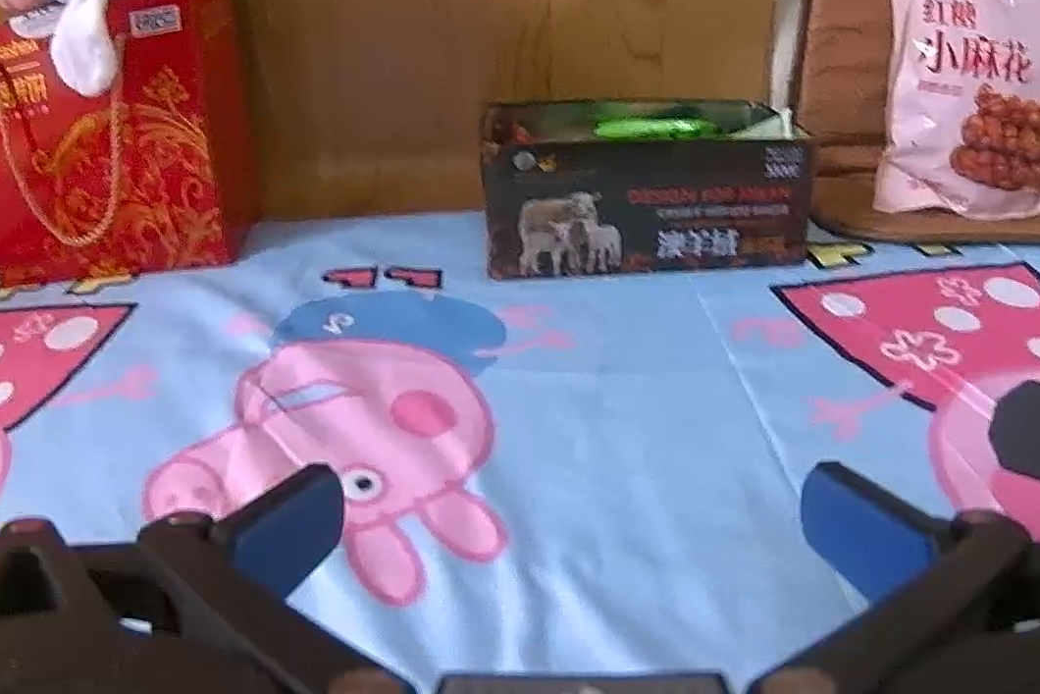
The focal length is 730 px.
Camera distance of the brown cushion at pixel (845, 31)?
~53.7 centimeters
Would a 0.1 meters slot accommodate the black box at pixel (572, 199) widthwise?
No
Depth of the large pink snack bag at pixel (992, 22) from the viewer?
~45.3 centimeters
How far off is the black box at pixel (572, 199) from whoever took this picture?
~42.0 centimeters
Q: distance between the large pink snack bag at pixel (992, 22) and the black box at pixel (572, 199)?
~34.5 centimeters
